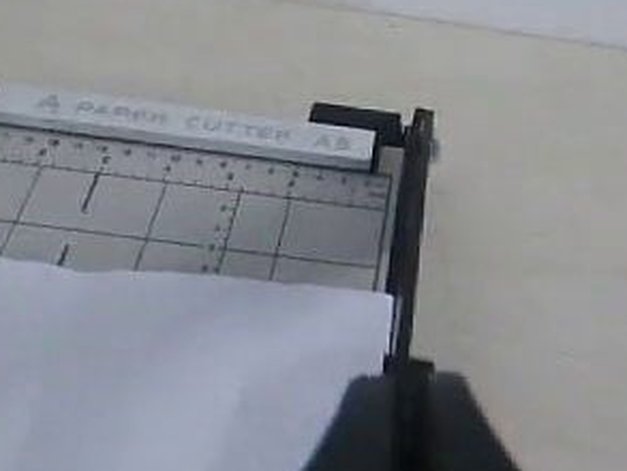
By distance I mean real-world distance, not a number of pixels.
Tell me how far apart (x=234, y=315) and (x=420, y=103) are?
185 millimetres

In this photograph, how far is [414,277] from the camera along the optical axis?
409 millimetres

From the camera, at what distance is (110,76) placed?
1.755 ft

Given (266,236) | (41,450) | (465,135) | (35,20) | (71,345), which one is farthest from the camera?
(35,20)

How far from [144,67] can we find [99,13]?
0.164 ft

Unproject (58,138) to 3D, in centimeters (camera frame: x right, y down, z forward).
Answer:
(-10.6, -4.1, 45.4)

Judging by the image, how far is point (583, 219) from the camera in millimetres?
480

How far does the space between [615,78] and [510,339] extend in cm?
18.2

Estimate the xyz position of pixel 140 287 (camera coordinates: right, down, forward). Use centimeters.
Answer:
(-6.4, 1.9, 40.3)

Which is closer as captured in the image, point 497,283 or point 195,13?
point 497,283

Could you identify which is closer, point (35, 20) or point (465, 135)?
point (465, 135)

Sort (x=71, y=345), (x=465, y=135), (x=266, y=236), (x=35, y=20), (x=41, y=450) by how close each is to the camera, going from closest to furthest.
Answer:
(x=41, y=450) < (x=71, y=345) < (x=266, y=236) < (x=465, y=135) < (x=35, y=20)

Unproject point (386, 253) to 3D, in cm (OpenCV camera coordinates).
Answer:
(2.9, 0.7, 41.7)

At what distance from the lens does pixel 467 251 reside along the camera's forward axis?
1.531 ft

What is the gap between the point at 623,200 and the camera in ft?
1.60

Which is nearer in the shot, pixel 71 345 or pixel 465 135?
pixel 71 345

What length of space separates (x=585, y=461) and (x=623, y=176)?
156mm

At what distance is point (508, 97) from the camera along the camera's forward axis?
53.2 cm

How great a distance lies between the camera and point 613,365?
430 mm

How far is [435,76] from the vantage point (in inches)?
21.33

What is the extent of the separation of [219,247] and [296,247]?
0.098 ft

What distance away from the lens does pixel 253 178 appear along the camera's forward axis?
0.44 meters

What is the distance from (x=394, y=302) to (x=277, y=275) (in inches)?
1.83
